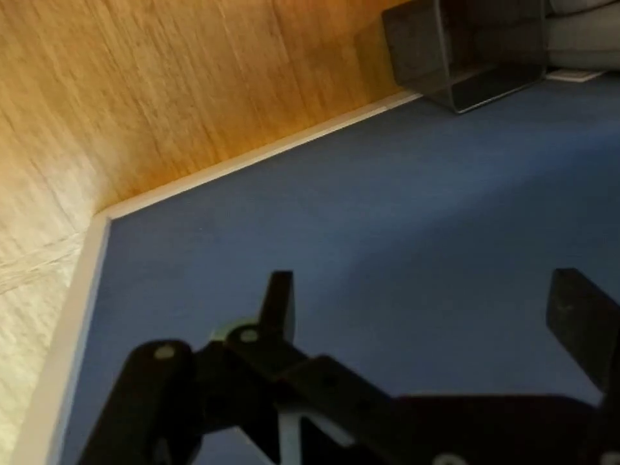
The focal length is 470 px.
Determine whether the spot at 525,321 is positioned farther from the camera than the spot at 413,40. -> no
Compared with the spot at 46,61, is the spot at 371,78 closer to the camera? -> no
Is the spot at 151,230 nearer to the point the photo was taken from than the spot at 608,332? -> no
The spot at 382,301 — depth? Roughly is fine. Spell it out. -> fifty-eight centimetres
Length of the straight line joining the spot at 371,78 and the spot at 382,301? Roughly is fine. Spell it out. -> ninety-two centimetres
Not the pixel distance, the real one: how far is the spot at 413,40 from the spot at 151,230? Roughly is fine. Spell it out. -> seventy-six centimetres
